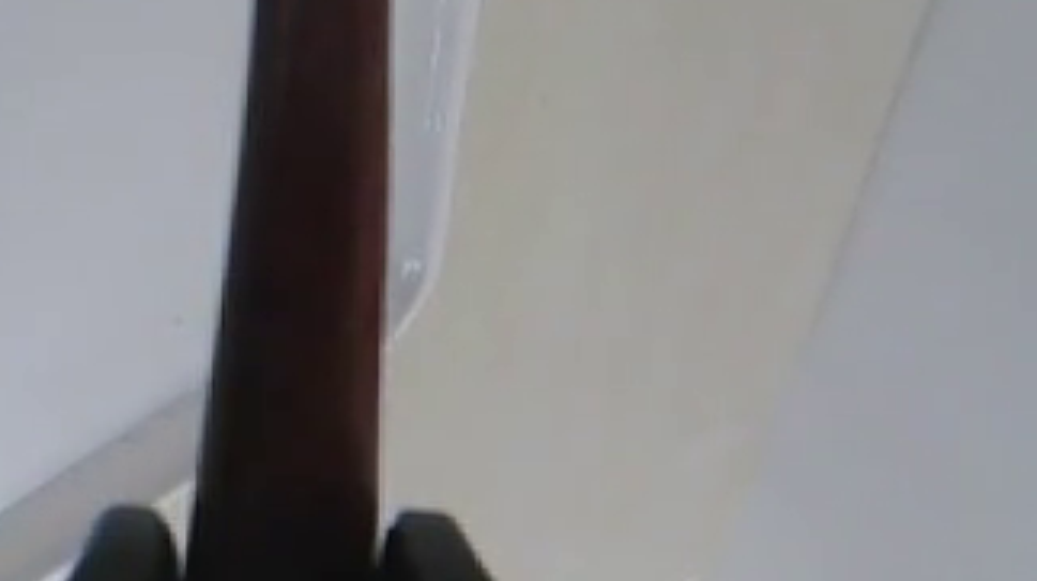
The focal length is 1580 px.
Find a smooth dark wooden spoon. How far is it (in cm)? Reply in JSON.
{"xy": [280, 550], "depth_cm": 10.8}
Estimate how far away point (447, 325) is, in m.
0.472
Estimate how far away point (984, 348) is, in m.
0.638
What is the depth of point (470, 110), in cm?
41.1
